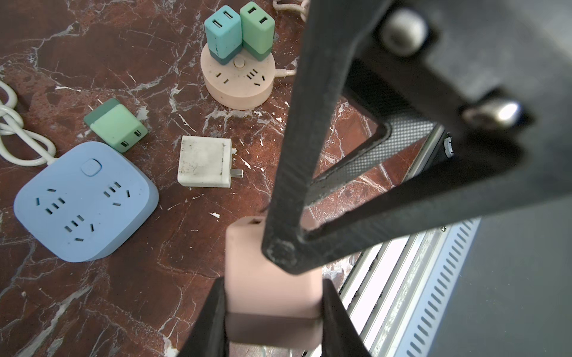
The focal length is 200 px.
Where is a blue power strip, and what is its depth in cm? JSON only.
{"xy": [83, 200], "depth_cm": 20.2}
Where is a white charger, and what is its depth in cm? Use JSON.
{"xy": [204, 162], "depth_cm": 23.3}
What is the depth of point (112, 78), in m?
0.267
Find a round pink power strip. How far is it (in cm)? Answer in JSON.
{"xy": [238, 80], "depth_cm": 27.0}
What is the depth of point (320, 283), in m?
0.079
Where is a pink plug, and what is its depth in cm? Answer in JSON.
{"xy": [247, 257], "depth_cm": 7.8}
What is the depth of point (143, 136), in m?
0.252
